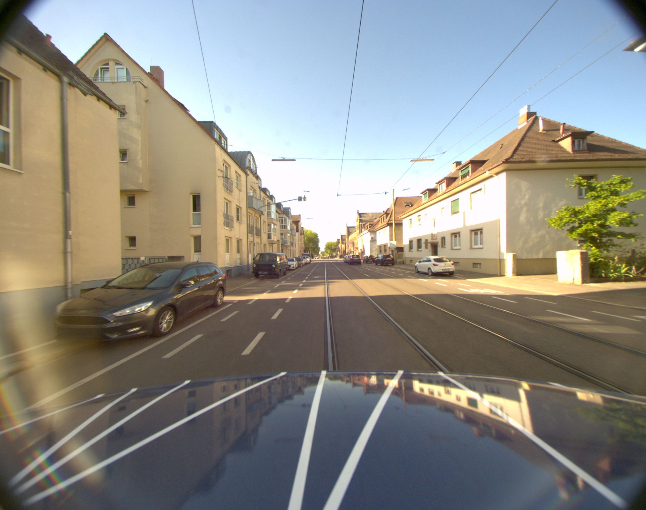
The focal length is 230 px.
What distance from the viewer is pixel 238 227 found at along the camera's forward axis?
726 inches

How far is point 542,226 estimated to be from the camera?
14.1 m

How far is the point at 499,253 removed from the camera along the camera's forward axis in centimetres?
1461

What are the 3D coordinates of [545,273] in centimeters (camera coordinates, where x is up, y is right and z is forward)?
(-98, 1375, 1412)

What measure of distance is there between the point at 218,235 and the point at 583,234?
62.0ft

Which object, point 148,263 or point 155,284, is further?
point 148,263

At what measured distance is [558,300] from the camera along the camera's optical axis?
28.2ft

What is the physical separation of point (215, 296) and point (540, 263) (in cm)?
1826

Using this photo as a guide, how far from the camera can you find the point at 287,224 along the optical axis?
133 feet

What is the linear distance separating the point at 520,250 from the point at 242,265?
65.1 feet

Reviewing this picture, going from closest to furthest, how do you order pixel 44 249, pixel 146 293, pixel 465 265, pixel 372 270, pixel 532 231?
pixel 146 293
pixel 44 249
pixel 532 231
pixel 465 265
pixel 372 270

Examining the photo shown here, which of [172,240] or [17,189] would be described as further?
[172,240]

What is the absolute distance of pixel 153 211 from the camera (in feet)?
48.0

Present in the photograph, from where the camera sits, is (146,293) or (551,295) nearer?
(146,293)

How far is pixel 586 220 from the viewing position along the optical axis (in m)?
9.79

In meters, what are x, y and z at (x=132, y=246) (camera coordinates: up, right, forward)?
(0.69, -12.57, 14.87)

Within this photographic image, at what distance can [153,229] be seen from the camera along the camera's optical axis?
14664 mm

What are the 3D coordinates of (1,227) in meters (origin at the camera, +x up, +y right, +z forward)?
(0.64, -6.99, 4.91)

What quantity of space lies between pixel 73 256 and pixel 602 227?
19.3 meters

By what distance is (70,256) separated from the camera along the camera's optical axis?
6.24m

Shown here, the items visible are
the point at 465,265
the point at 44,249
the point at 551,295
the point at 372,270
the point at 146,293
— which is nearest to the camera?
the point at 146,293

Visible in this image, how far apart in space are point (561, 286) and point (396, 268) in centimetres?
1677

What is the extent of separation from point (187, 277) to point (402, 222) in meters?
38.3
